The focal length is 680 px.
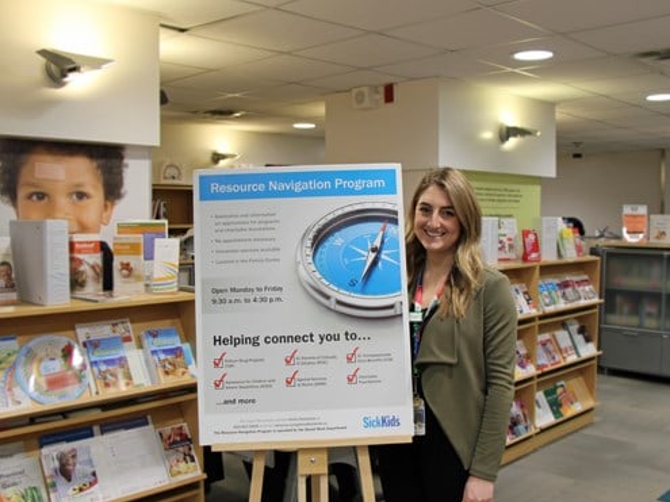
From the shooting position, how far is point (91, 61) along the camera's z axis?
303 centimetres

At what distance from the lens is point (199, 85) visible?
5.58 m

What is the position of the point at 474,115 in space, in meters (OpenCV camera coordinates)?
(1.10, -1.07, 5.37)

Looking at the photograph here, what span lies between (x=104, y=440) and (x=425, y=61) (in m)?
3.10

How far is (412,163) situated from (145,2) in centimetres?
246

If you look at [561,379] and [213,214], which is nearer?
[213,214]

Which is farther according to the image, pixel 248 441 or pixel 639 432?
pixel 639 432

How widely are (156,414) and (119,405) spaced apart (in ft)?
0.84

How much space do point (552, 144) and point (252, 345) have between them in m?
5.09

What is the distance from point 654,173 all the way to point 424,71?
25.7 feet

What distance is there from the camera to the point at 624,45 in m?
4.13

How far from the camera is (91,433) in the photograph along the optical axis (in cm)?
282

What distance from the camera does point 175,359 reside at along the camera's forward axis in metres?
2.98

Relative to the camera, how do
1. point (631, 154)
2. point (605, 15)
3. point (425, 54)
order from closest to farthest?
point (605, 15)
point (425, 54)
point (631, 154)

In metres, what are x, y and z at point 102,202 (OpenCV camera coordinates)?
(-1.18, -0.25, 3.45)

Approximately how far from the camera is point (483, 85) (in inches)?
213

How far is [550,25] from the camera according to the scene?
3652 millimetres

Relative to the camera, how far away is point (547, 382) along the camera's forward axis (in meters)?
5.10

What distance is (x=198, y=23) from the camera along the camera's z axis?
368cm

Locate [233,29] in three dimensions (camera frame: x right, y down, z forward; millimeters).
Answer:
(-564, -1234, 3779)

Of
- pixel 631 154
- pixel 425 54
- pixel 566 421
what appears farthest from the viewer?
pixel 631 154

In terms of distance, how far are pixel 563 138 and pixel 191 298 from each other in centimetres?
765

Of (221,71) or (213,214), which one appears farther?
(221,71)
